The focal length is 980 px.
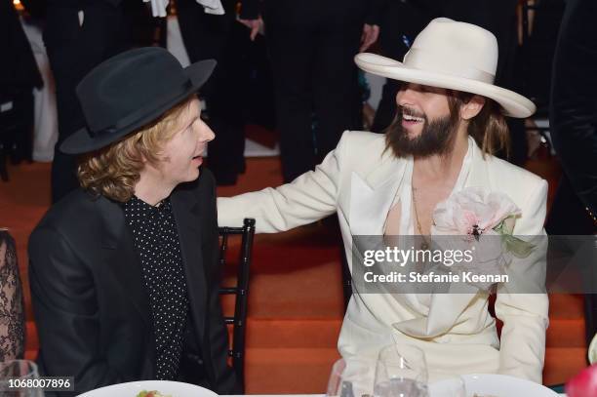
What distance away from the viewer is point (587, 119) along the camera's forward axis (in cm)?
302

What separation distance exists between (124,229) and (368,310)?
0.76m

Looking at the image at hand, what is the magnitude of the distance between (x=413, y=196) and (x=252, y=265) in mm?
1807

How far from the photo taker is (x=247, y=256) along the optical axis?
266 cm

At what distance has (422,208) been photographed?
2.88m

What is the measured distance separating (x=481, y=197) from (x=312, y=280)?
2087mm

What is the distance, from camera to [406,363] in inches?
70.8

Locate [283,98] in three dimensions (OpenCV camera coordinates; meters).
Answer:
(-0.07, -0.47, 4.63)

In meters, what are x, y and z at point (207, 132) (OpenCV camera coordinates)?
(-0.24, -0.18, 2.60)

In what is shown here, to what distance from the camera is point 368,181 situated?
286 cm

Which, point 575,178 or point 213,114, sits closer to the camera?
point 575,178

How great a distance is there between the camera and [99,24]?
4.16m

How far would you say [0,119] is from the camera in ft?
19.6

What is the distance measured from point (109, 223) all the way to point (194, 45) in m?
2.90

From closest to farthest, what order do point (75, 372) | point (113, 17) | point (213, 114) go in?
point (75, 372) → point (113, 17) → point (213, 114)

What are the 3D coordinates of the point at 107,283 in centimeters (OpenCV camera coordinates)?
(-48, 21, 246)

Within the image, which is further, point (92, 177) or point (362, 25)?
point (362, 25)

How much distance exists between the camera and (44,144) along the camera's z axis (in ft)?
20.9

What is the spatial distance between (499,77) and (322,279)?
1.27 metres

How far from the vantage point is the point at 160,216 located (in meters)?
2.65

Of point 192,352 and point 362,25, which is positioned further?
point 362,25

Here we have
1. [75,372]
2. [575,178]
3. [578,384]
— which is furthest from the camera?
[575,178]

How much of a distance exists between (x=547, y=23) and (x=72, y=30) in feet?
9.12
